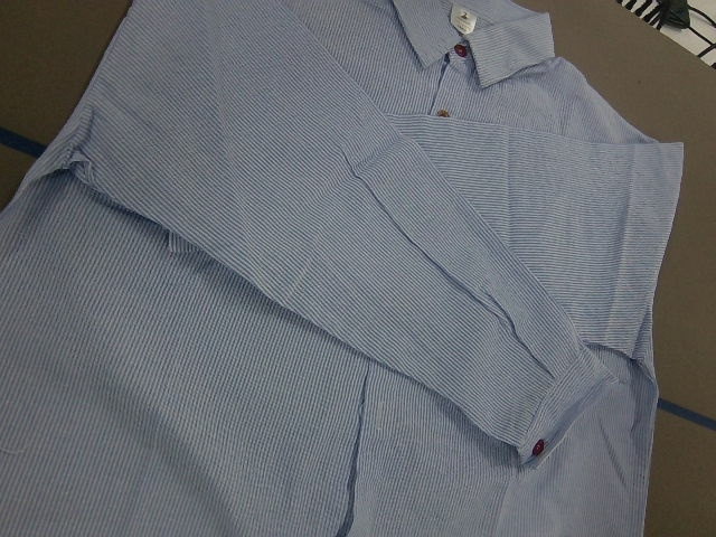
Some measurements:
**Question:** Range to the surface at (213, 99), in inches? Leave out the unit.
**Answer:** 14.9

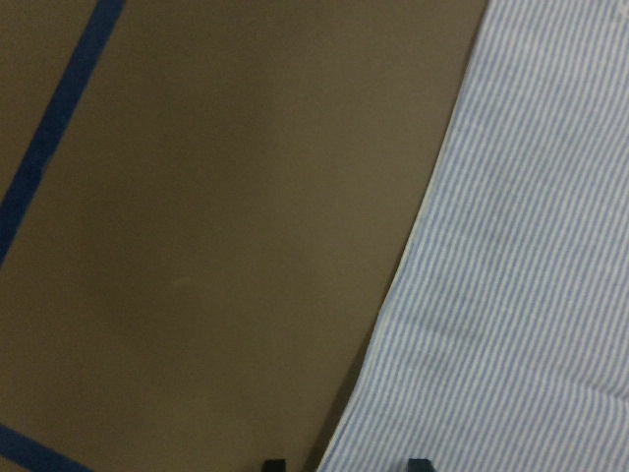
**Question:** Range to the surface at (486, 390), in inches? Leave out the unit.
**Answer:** 6.0

